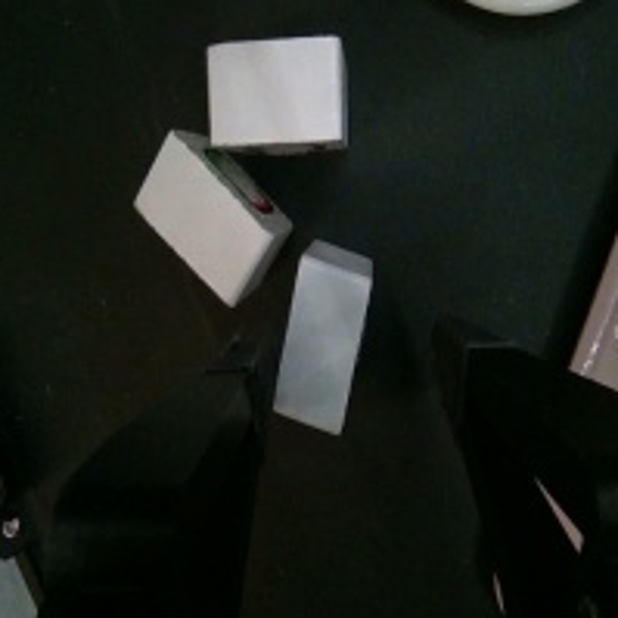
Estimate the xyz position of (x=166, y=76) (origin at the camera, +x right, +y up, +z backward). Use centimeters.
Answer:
(-5.4, 6.6, -18.3)

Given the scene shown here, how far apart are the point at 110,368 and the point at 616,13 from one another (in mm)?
212

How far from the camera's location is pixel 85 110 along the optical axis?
18.9cm

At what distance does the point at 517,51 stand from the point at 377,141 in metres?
0.054

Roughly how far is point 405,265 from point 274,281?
4.9 centimetres

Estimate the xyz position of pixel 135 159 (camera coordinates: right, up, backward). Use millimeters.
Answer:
(-67, 43, -188)

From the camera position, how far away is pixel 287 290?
18.6 cm

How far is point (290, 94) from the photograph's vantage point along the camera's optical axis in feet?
0.463

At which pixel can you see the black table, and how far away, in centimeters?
[57,262], 19.7 centimeters

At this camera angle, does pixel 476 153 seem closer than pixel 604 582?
No

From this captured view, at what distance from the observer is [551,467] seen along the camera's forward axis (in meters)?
0.082

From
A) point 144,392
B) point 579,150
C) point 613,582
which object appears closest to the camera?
point 613,582

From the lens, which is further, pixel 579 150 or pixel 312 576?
pixel 312 576

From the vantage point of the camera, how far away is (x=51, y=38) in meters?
0.187

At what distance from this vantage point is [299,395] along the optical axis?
0.147 meters

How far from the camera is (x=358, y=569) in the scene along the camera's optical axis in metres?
0.197

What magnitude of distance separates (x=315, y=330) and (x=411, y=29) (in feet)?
0.296

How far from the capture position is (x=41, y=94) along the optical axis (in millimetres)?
190
